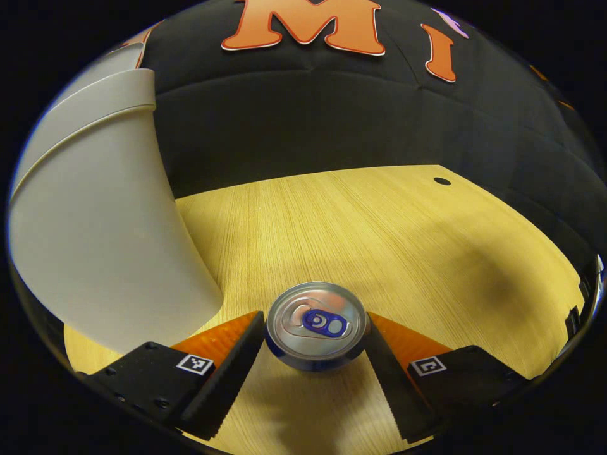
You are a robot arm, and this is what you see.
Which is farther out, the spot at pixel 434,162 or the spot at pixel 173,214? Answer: The spot at pixel 434,162.
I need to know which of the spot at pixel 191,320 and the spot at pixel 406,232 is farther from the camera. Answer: The spot at pixel 406,232.
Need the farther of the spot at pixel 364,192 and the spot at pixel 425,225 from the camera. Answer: The spot at pixel 364,192.
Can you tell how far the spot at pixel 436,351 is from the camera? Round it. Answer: 7 cm.
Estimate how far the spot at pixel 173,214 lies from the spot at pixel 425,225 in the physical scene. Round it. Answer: 41 cm.
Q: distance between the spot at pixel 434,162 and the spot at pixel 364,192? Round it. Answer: 40 cm.
